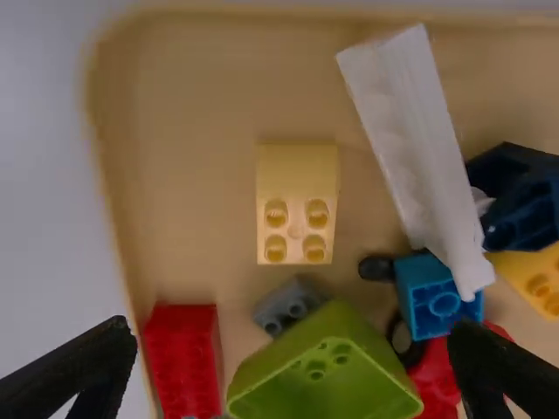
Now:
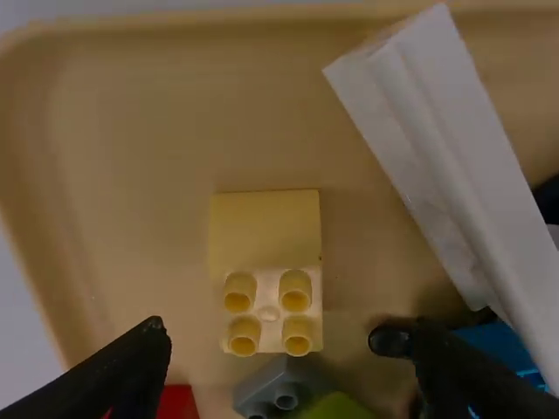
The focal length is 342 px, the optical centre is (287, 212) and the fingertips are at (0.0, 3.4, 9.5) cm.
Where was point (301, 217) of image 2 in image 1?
[325, 163]
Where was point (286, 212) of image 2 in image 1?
[313, 159]
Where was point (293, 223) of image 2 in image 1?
[319, 167]
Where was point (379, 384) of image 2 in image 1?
[362, 305]
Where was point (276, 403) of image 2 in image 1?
[288, 311]
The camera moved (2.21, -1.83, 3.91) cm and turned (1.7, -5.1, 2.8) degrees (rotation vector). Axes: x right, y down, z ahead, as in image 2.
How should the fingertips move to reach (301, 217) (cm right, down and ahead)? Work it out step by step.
Match in image 1: (325, 163)
Lens distortion: small
Corrected for the turn = (325, 163) rotated by (-1.7, 5.1, -2.8) degrees = (354, 170)
Shift in x = 354 - 301 = 53 px
Pixels from centre = 354 - 287 = 67 px
Depth = (focal length * move right - pixels from centre * move ahead) / shift = (342 * 2.21 - 67 * 3.91) / 53 = (755.82 - 261.97) / 53 = 493.85 / 53 = 9.3 cm
Right of the camera = (x - centre x) * depth / focal length = (301 - 287) * 9.3 / 342 = 0.4 cm
Down from the camera = (y - centre y) * depth / focal length = (217 - 212) * 9.3 / 342 = 0.1 cm
Offset = (right, down, depth) - fingertips = (0.4, 0.1, 9.3) - (0.0, 3.4, 9.5) = (0.4, -3.3, -0.2) cm
If I closed now, would that point be between the fingertips? no
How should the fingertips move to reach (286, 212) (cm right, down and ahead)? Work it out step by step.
Match in image 1: (313, 159)
Lens distortion: small
Corrected for the turn = (313, 159) rotated by (-1.7, 5.1, -2.8) degrees = (341, 167)
Shift in x = 341 - 286 = 55 px
Pixels from centre = 341 - 287 = 54 px
Depth = (focal length * move right - pixels from centre * move ahead) / shift = (342 * 2.21 - 54 * 3.91) / 55 = (755.82 - 211.14) / 55 = 544.68 / 55 = 9.9 cm
Right of the camera = (x - centre x) * depth / focal length = (286 - 287) * 9.9 / 342 = 0.0 cm
Down from the camera = (y - centre y) * depth / focal length = (212 - 212) * 9.9 / 342 = 0.0 cm
Offset = (right, down, depth) - fingertips = (0.0, 0.0, 9.9) - (0.0, 3.4, 9.5) = (0.0, -3.4, 0.4) cm
If I closed now, would that point be between the fingertips? no
